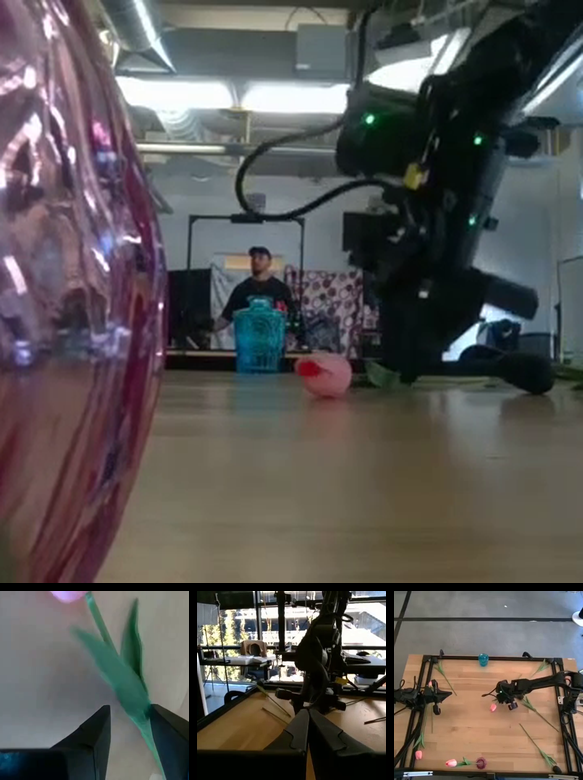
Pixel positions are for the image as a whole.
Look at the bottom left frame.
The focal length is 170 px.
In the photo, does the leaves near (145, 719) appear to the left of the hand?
no

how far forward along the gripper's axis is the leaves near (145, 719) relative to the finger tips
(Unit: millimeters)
6 mm more.

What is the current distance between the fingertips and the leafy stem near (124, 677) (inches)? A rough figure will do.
About 1 in straight-line.

